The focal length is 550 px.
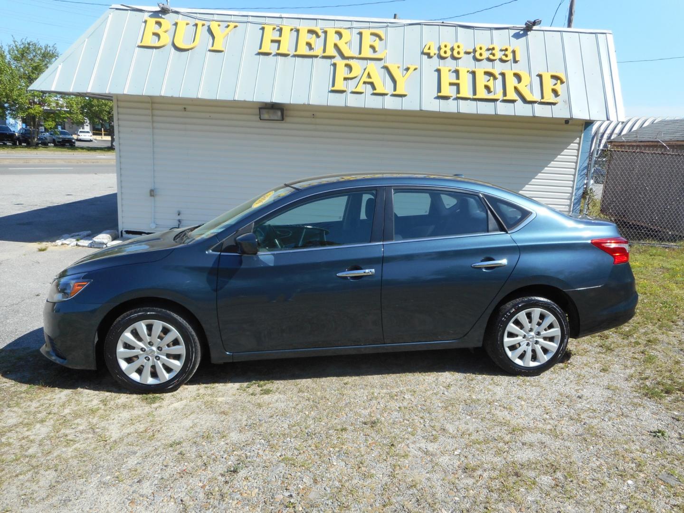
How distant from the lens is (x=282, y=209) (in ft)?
14.4

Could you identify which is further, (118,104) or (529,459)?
(118,104)

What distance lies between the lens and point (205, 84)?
29.5ft

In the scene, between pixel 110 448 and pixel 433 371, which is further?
pixel 433 371

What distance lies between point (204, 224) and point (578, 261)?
3.28m

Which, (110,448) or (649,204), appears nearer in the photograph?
(110,448)

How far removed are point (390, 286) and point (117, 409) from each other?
224cm

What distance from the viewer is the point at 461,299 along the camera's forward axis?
14.5 ft

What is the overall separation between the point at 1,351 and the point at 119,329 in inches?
66.3

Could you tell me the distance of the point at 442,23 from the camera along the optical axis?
9.60 meters

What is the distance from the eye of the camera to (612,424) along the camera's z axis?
12.7 ft

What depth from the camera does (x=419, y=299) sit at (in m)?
4.35

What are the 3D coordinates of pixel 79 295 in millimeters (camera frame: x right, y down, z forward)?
(-1997, 294, 4172)

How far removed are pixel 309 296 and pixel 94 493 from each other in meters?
1.90

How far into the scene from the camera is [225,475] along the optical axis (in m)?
3.24

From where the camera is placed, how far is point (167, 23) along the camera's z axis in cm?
937

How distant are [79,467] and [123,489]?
16.4 inches

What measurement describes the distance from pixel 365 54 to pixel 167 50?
3320 mm

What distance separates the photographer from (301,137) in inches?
387

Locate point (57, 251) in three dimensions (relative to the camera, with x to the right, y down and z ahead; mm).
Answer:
(-4654, -74, 8977)

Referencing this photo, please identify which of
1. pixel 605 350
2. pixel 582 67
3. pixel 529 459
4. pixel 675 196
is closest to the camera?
pixel 529 459

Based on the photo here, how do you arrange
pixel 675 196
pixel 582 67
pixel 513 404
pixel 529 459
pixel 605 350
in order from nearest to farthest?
pixel 529 459 → pixel 513 404 → pixel 605 350 → pixel 582 67 → pixel 675 196

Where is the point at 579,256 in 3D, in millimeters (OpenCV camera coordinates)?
(1960, 2, 4527)
